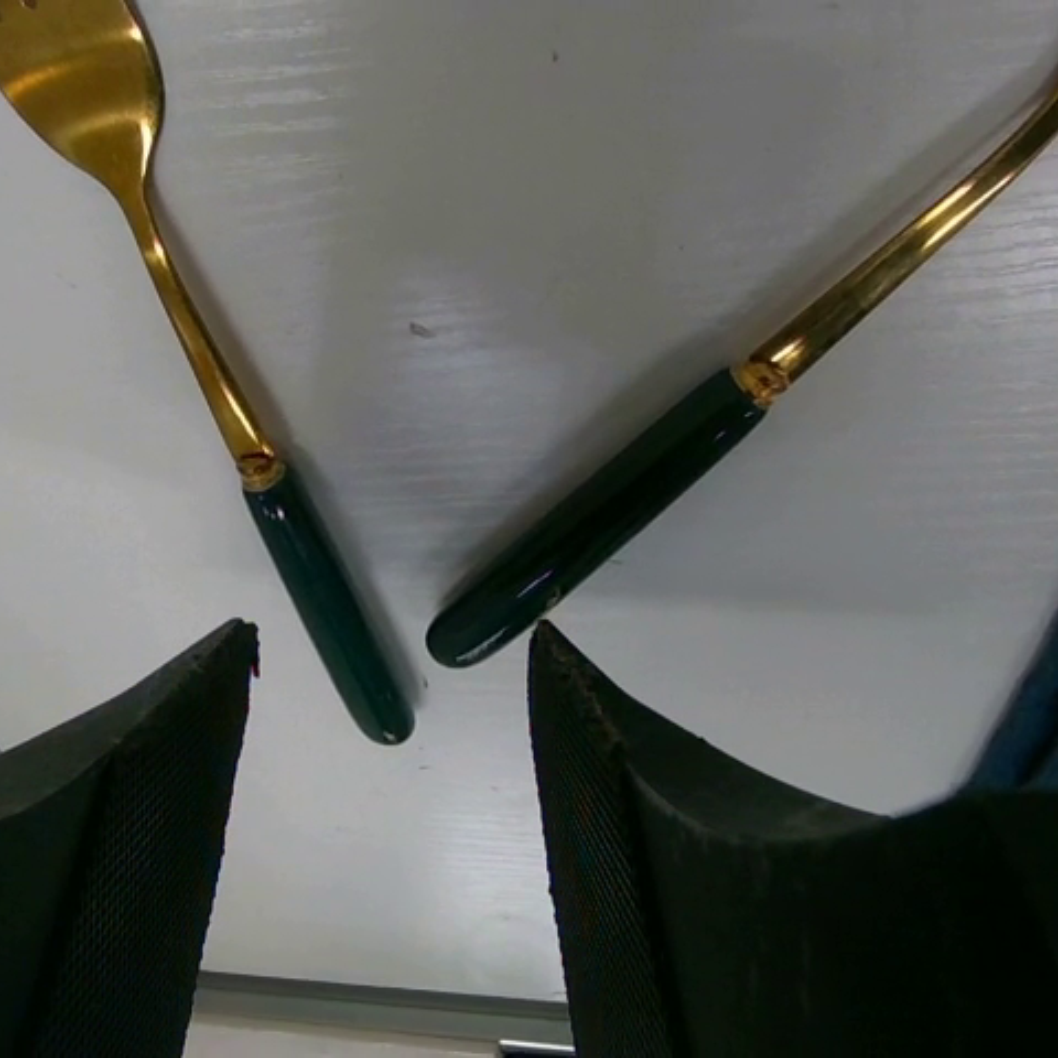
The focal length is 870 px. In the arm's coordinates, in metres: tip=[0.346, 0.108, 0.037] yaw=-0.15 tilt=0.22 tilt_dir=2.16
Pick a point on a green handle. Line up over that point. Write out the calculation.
Green handle: pixel (635, 486)
Spot straight below the gripper: (407, 537)
Offset right in the image ≈ 0.039 m
Offset up in the image ≈ 0.023 m
Image right, in the arm's axes = (cos(yaw), sin(yaw)) = (cos(-0.15), sin(-0.15)) = (0.989, -0.149)
Image up, in the arm's axes = (-sin(yaw), cos(yaw)) = (0.149, 0.989)
Move = offset right × image right + offset up × image up = 0.039 × (0.989, -0.149) + 0.023 × (0.149, 0.989) = (0.042, 0.017) m
Goal = tip + move = (0.346, 0.108) + (0.042, 0.017) = (0.388, 0.125) m
Length of the move = √(0.042² + 0.017²) = 0.045 m
Already lined up (within 0.02 m)? 0.045 ≥ 0.02, so no
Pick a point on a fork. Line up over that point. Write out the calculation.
Fork: pixel (73, 65)
Spot straight below the gripper: (407, 537)
Offset right in the image ≈ -0.044 m
Offset up in the image ≈ 0.083 m
Image right, in the arm's axes = (cos(yaw), sin(yaw)) = (cos(-0.15), sin(-0.15)) = (0.989, -0.149)
Image up, in the arm's axes = (-sin(yaw), cos(yaw)) = (0.149, 0.989)
Move = offset right × image right + offset up × image up = -0.044 × (0.989, -0.149) + 0.083 × (0.149, 0.989) = (-0.031, 0.089) m
Goal = tip + move = (0.346, 0.108) + (-0.031, 0.089) = (0.315, 0.197) m
Length of the move = √((-0.031)² + 0.089²) = 0.094 m
Already lined up (within 0.02 m)? 0.094 ≥ 0.02, so no
